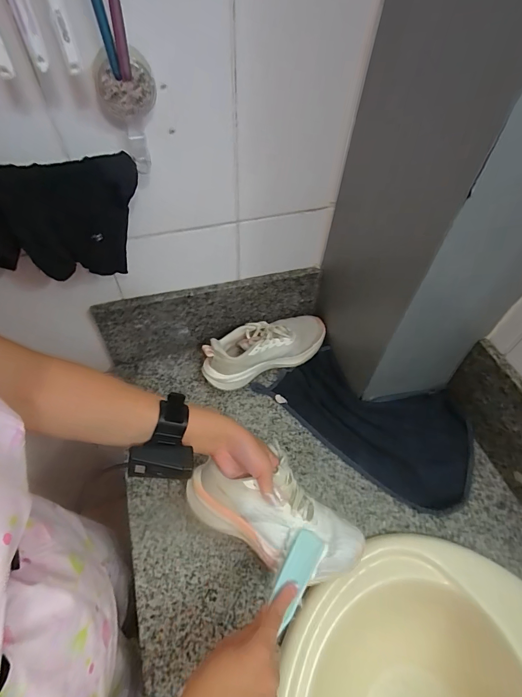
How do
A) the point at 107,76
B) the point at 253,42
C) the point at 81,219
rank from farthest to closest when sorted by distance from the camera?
the point at 253,42 → the point at 81,219 → the point at 107,76

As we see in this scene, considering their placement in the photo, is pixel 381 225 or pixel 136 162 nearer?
pixel 136 162

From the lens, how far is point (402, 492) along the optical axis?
0.556 metres

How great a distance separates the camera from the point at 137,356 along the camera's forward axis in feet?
2.202

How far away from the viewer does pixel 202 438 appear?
433 millimetres

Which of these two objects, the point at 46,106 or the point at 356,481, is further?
the point at 356,481

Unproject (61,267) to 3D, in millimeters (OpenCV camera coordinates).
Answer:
(-241, -98, 428)

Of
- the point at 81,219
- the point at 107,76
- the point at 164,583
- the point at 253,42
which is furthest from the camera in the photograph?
the point at 253,42

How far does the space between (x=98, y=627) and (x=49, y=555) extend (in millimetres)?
91

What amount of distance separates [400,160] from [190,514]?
58.3 centimetres

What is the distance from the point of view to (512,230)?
40.6 centimetres

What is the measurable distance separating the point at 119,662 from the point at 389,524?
0.397 metres

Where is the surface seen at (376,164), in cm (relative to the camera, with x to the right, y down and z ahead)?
(16.1, -25.5, 49.1)

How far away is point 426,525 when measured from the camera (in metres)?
0.536

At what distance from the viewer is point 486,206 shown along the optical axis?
0.388 meters

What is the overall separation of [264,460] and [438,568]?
29.3 centimetres

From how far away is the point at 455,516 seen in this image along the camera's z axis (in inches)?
21.41

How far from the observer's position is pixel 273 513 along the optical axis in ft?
1.515

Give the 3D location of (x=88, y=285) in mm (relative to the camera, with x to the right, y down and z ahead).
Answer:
(-266, -97, 545)

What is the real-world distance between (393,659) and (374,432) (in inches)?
13.31

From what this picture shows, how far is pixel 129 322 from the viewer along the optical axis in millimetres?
601

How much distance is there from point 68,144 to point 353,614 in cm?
76.7

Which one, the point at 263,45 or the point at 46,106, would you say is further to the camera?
the point at 263,45
